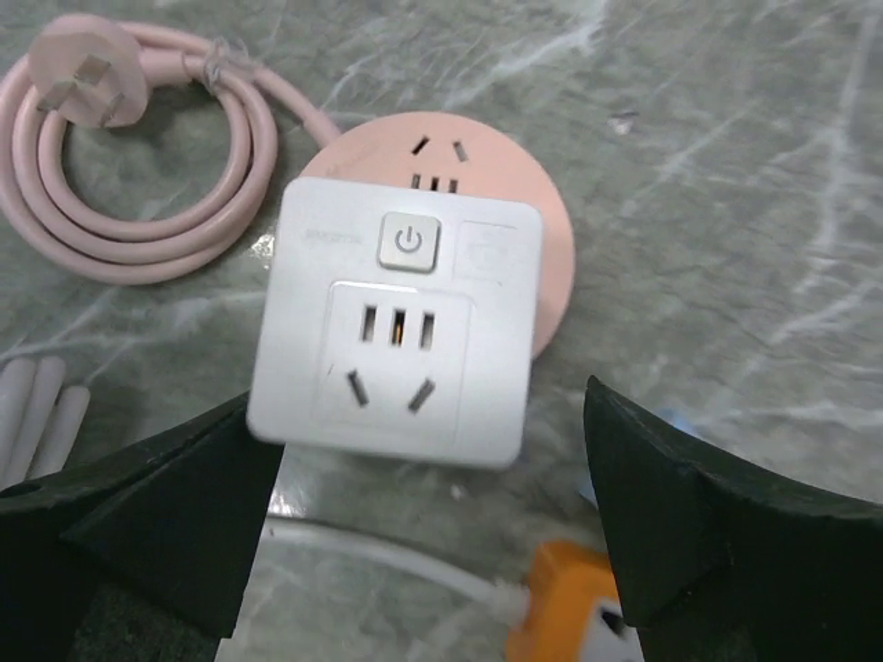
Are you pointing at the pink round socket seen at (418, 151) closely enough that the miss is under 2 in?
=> yes
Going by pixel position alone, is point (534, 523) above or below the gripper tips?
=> below
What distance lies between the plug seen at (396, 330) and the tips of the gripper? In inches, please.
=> ~1.5 in
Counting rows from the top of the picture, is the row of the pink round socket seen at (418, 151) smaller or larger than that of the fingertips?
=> smaller
